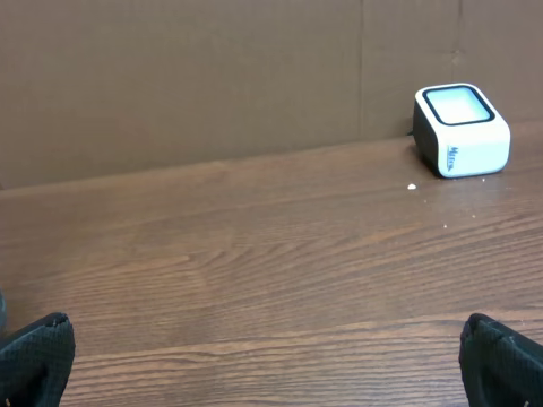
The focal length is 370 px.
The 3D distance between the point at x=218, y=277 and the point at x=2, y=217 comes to 39.0 centimeters.
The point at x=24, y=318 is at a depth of 34.6 centimeters.
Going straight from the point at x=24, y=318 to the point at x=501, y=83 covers 71.4 centimeters.
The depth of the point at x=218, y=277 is 36.6 centimeters.
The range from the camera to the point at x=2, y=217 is 53.3 centimeters.
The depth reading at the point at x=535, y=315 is 28.8 centimeters.
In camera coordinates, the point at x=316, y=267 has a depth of 36.4 centimeters.
